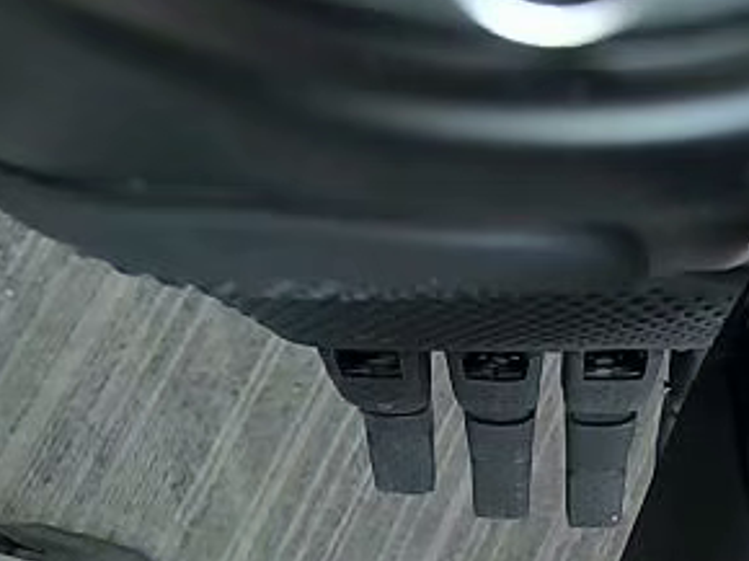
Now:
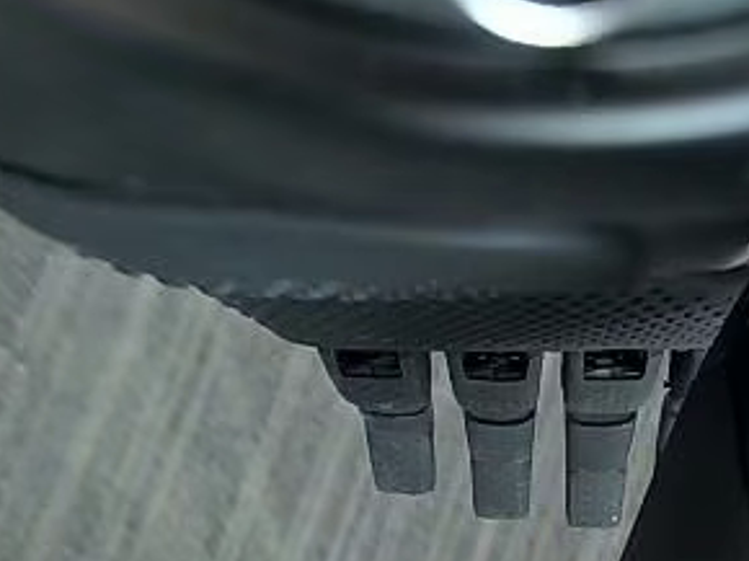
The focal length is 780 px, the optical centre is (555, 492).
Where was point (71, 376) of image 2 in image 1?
[57, 306]
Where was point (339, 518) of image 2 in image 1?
[308, 480]
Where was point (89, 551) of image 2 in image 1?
[55, 480]
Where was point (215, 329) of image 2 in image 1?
hidden
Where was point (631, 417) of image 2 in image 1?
on the gripper
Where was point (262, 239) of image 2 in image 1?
on the gripper
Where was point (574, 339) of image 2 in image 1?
on the gripper
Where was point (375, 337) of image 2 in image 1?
on the gripper
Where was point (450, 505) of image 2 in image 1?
hidden
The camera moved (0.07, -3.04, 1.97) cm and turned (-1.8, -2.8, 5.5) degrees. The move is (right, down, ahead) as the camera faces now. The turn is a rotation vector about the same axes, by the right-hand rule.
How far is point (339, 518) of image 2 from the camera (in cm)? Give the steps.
In image 1: (308, 480)
Lens distortion: small
Corrected for the turn = (308, 480) rotated by (1.8, 2.8, -5.5) degrees = (348, 477)
Shift in y = 477 - 518 = -41 px
Pixels from centre = 477 - 492 = -15 px
Depth = (focal length * move down - pixels from centre * move ahead) / shift = (780 * (-3.04) - (-15) * 1.97) / (-41) = (-2371.2 - (-29.55)) / (-41) = -2341.65 / (-41) = 57.1 cm
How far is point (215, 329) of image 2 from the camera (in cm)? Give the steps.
In image 1: hidden, so can't triangulate
Estimated depth ~ 52.5 cm
